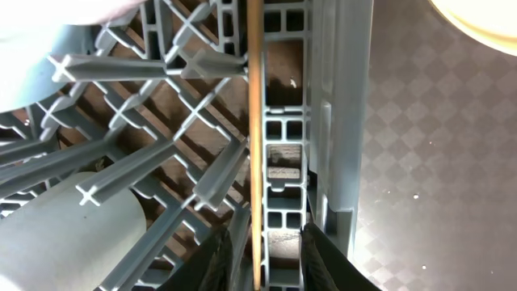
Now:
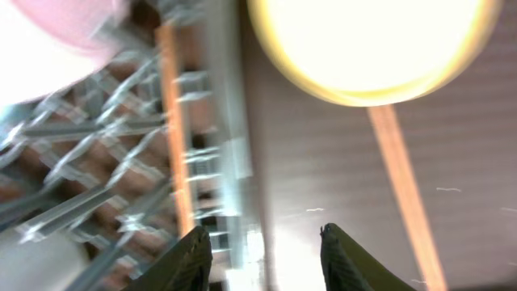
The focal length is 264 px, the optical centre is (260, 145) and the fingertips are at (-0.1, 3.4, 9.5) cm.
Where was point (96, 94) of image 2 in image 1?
[165, 24]
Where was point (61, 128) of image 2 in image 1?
[126, 64]
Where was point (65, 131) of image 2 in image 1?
[130, 68]
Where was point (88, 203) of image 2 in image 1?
[153, 160]
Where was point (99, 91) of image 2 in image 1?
[169, 21]
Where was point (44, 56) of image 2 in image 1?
out of view
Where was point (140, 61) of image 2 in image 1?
out of view
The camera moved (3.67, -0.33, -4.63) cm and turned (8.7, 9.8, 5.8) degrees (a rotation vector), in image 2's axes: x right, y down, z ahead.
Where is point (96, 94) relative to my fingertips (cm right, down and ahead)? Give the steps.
In image 1: (165, 24)
Lens distortion: small
Corrected for the turn = (165, 24) rotated by (-8.7, -9.8, -5.8) degrees = (107, 74)
Disparity in y = 74 - 94 = -20 px
Pixels from centre = 74 - 145 = -71 px
Depth = (focal length * move down - pixels from centre * move ahead) / disparity = (264 * (-0.33) - (-71) * (-4.63)) / (-20) = (-87.12 - 328.73) / (-20) = -415.85 / (-20) = 20.8 cm
Right of the camera ≈ -13.1 cm
Down from the camera ≈ -4.1 cm
From the fingertips = (right, down, depth) - fingertips = (-13.1, -4.1, 20.8) - (-0.1, 3.4, 9.5) = (-13.0, -7.5, 11.3) cm
If I closed now, would that point be between the fingertips? no
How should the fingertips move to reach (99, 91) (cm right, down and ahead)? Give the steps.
In image 1: (169, 21)
Lens distortion: small
Corrected for the turn = (169, 21) rotated by (-8.7, -9.8, -5.8) degrees = (111, 71)
Disparity in y = 71 - 91 = -20 px
Pixels from centre = 71 - 145 = -74 px
Depth = (focal length * move down - pixels from centre * move ahead) / disparity = (264 * (-0.33) - (-74) * (-4.63)) / (-20) = (-87.12 - 342.62) / (-20) = -429.74 / (-20) = 21.5 cm
Right of the camera ≈ -13.3 cm
Down from the camera ≈ -4.5 cm
From the fingertips = (right, down, depth) - fingertips = (-13.3, -4.5, 21.5) - (-0.1, 3.4, 9.5) = (-13.2, -7.9, 12.0) cm
If I closed now, would that point be between the fingertips? no
